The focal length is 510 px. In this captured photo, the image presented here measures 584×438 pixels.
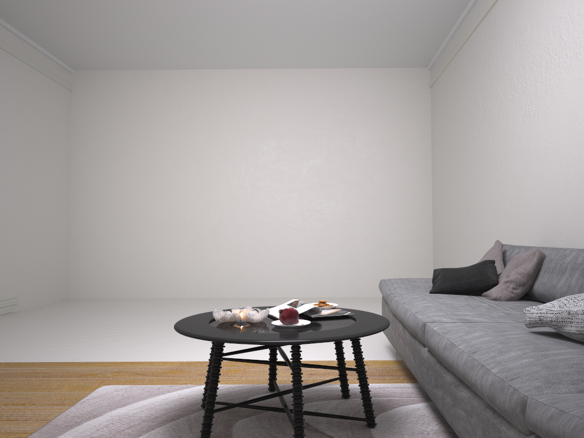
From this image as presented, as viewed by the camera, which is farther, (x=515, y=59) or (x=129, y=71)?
(x=129, y=71)

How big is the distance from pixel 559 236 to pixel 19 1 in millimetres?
5422

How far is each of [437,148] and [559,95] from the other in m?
3.38

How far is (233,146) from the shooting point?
23.3 ft

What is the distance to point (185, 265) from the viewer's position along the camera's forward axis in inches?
277

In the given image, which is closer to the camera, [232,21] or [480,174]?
[480,174]

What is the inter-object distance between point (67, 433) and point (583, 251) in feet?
8.07

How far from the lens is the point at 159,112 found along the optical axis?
7.12 metres

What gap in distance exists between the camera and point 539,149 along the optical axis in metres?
3.68

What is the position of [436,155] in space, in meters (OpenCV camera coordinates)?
(1.67, -0.85, 6.78)

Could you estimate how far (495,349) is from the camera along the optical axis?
5.28 ft

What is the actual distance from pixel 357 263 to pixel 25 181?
4292 mm

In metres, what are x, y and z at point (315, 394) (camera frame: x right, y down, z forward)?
(0.02, 0.89, 2.56)

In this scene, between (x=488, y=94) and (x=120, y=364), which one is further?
(x=488, y=94)

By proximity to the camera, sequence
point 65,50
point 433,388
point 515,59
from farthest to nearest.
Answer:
point 65,50
point 515,59
point 433,388

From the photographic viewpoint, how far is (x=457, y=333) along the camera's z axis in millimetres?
1935

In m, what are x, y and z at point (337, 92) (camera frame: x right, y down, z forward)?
(0.35, -1.80, 7.12)

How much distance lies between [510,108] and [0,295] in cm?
550

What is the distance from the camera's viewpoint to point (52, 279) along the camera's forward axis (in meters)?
6.60

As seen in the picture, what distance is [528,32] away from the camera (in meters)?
3.85

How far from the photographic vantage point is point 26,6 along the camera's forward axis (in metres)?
5.18

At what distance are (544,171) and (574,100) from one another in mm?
589

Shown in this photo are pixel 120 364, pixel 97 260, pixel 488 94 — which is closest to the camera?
pixel 120 364
